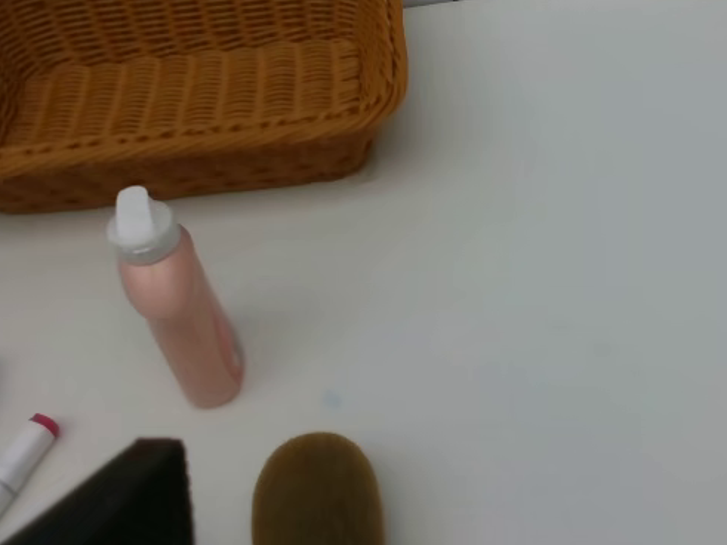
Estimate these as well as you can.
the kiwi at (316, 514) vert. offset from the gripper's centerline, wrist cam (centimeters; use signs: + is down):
16.4
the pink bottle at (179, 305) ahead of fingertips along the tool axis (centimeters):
24.8
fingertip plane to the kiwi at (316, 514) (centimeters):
19.8
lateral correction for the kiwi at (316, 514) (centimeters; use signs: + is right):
-5.9
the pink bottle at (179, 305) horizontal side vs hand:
left
